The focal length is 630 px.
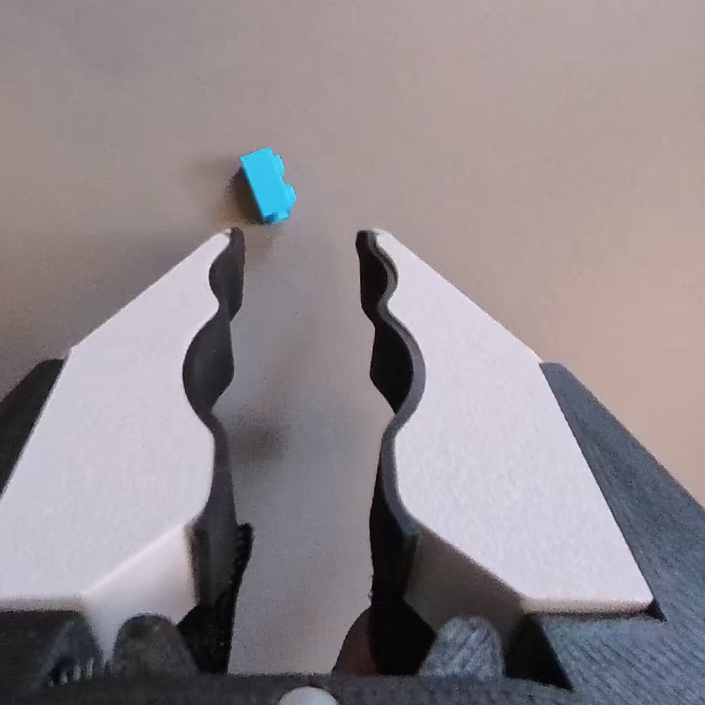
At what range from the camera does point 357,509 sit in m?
0.164

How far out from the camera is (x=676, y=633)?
0.067m

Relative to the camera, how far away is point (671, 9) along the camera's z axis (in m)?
0.176

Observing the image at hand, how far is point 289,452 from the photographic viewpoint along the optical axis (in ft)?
0.530

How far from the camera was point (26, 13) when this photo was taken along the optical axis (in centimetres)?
15.0

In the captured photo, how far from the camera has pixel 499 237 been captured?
0.170m

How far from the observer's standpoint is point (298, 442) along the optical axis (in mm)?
162

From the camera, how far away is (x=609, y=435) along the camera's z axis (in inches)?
3.47
